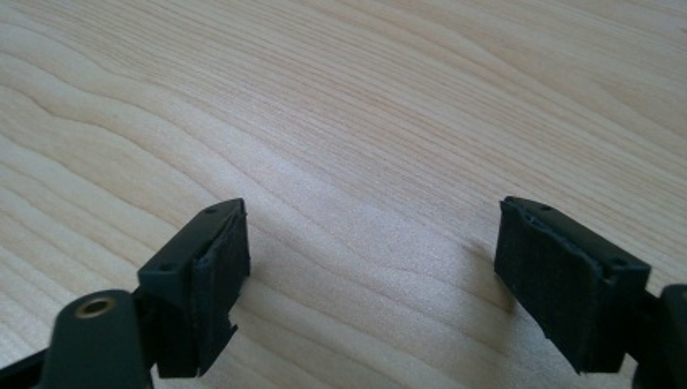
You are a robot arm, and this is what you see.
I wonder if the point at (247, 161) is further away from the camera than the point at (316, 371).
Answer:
yes
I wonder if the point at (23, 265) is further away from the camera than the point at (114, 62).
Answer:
no
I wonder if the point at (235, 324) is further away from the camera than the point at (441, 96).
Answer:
no
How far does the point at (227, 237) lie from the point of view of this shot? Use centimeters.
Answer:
7.0 centimetres
